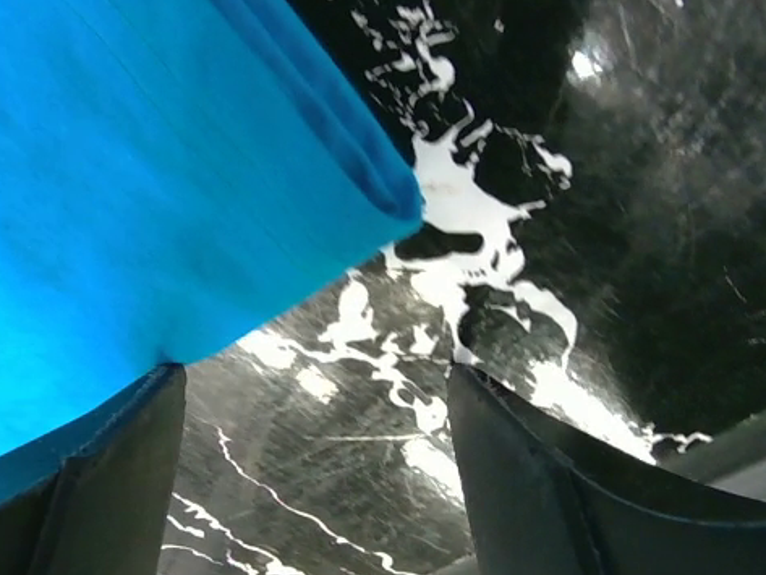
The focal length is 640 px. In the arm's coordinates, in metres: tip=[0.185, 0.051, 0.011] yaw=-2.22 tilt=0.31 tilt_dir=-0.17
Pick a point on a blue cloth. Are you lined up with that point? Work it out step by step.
Blue cloth: at (86, 157)
Spot straight below the gripper: (318, 365)
Offset right in the image ≈ -0.045 m
Offset up in the image ≈ 0.053 m
Image right, in the arm's axes = (cos(yaw), sin(yaw)) = (cos(-2.22), sin(-2.22)) = (-0.605, -0.797)
Image up, in the arm's axes = (-sin(yaw), cos(yaw)) = (0.797, -0.605)
Move = offset right × image right + offset up × image up = -0.045 × (-0.605, -0.797) + 0.053 × (0.797, -0.605) = (0.069, 0.004) m
Goal = tip + move = (0.185, 0.051) + (0.069, 0.004) = (0.254, 0.055) m
Length of the move = √(0.069² + 0.004²) = 0.069 m
Lined up (within 0.02 m)? 0.069 ≥ 0.02, so no
